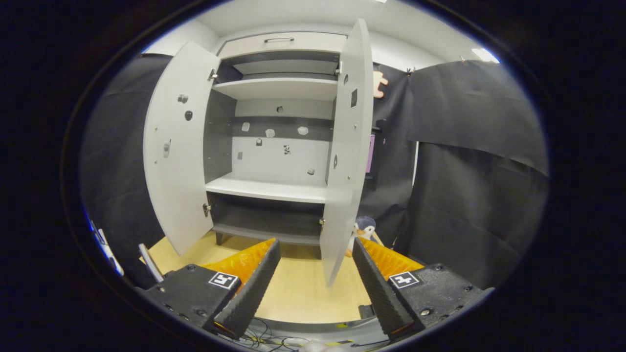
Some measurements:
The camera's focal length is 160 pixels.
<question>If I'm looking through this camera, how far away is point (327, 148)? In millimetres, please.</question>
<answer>It's roughly 724 mm from the lens.</answer>
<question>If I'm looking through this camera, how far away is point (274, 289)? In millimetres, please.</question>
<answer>It's roughly 422 mm from the lens.</answer>
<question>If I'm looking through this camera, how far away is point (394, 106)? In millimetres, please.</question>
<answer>It's roughly 898 mm from the lens.</answer>
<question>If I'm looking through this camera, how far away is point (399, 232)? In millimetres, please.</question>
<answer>It's roughly 1087 mm from the lens.</answer>
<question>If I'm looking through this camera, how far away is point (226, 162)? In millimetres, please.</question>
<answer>It's roughly 652 mm from the lens.</answer>
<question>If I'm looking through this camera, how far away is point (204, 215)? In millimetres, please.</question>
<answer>It's roughly 484 mm from the lens.</answer>
